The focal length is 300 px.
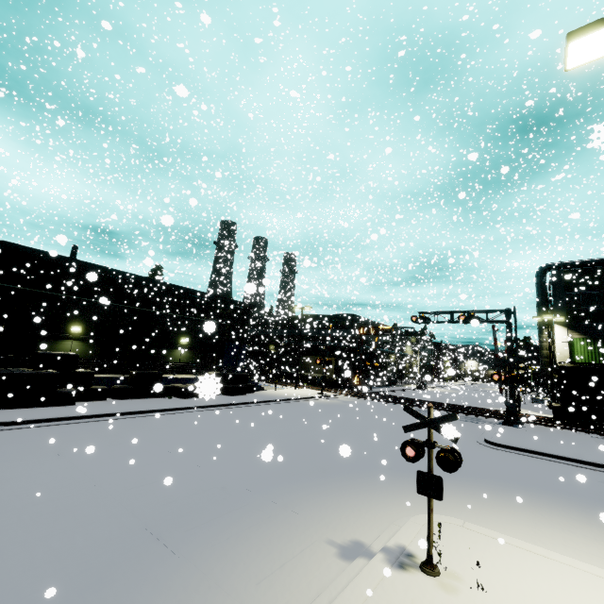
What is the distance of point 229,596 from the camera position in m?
4.95

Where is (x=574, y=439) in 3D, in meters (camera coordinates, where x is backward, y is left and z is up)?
(-19.44, -17.52, -8.84)

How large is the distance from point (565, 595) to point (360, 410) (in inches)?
833

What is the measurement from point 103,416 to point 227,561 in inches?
525

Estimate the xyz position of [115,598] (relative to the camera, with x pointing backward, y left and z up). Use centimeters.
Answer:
(-471, 291, -463)

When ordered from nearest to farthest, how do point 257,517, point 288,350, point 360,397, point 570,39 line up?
point 570,39
point 257,517
point 360,397
point 288,350

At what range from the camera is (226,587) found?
5141mm

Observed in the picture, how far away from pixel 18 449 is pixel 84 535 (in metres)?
6.96

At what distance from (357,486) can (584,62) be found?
12.0 meters

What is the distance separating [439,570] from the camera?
216 inches

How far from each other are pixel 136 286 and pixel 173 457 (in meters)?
24.9

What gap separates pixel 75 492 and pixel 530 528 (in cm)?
1208

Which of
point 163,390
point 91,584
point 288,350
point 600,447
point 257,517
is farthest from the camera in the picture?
point 288,350

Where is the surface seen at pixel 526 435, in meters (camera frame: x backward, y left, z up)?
(-19.36, -14.37, -8.56)

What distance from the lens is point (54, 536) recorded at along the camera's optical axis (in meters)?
6.08

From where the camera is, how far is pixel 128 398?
66.6ft

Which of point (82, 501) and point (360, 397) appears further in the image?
point (360, 397)

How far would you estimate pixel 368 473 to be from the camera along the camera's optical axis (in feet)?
36.3

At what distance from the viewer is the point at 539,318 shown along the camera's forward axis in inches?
1228

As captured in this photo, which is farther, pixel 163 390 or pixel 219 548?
pixel 163 390

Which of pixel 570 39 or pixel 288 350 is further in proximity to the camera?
pixel 288 350

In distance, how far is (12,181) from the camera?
8.72 m

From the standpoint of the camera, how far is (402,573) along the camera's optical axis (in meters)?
5.46
